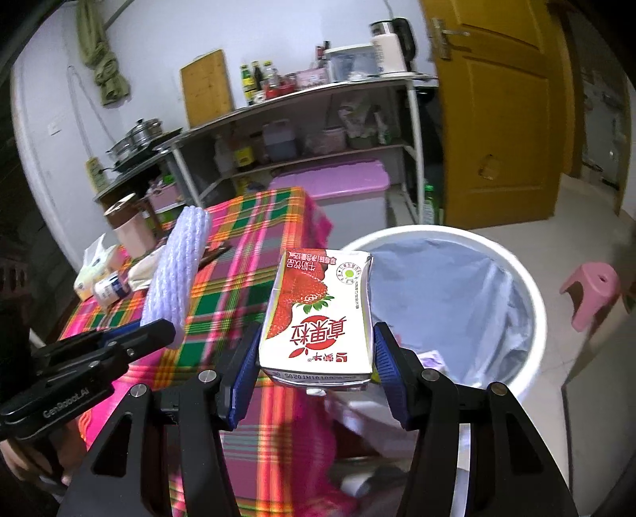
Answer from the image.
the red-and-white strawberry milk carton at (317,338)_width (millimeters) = 50
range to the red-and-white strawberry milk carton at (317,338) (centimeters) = 10.6
